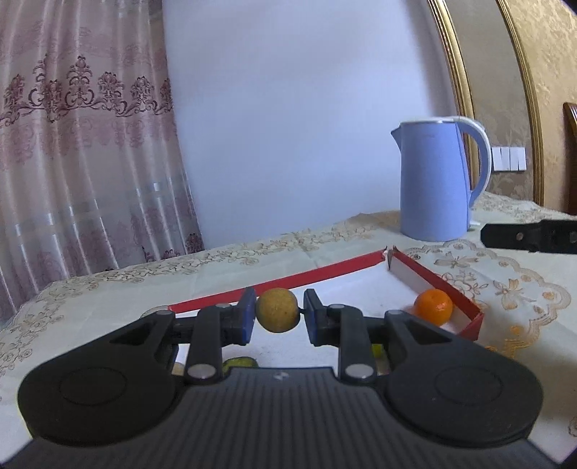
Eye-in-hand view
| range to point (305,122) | 40.8 in |
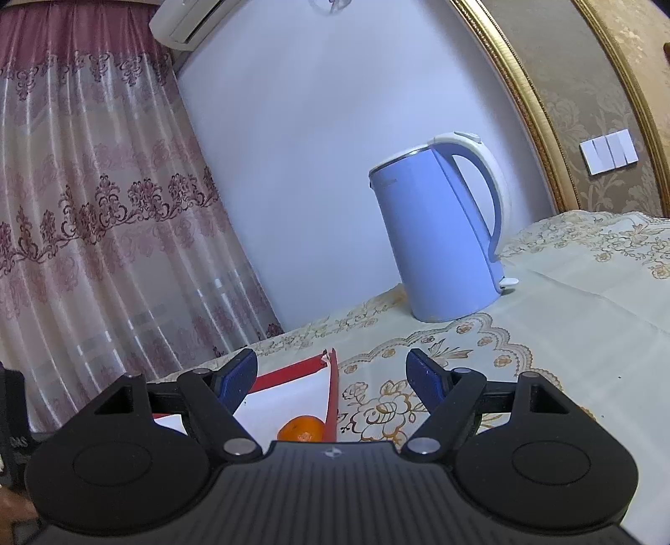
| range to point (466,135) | 12.9 in |
